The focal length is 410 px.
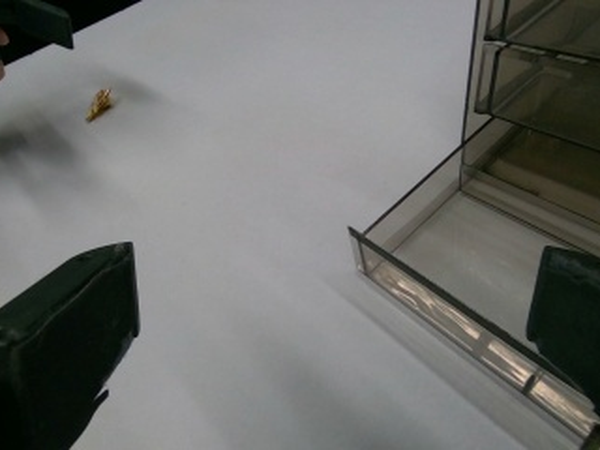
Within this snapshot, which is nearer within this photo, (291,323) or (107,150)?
(291,323)

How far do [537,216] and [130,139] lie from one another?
0.27 m

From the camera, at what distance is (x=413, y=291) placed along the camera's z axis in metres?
0.17

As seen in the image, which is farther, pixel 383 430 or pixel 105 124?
pixel 105 124

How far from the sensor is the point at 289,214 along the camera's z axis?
8.56 inches

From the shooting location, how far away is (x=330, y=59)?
314mm

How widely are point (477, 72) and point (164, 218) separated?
0.18 m

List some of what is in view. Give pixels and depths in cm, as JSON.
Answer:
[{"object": "small gold trinket", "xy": [100, 104], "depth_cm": 34.0}]

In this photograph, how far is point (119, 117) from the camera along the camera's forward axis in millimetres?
330

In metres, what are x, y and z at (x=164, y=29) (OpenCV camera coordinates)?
(-0.147, -0.212, 0.435)

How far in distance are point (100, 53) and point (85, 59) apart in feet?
0.06

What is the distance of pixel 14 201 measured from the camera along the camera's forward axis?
284mm

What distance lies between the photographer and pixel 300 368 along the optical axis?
0.531 feet

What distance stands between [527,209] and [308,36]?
9.53 inches

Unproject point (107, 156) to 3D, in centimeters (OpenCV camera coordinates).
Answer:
(-14.1, -5.0, 29.5)

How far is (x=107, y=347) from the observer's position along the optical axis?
6.6 centimetres

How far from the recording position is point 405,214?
0.20m

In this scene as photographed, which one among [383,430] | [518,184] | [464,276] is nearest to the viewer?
[383,430]
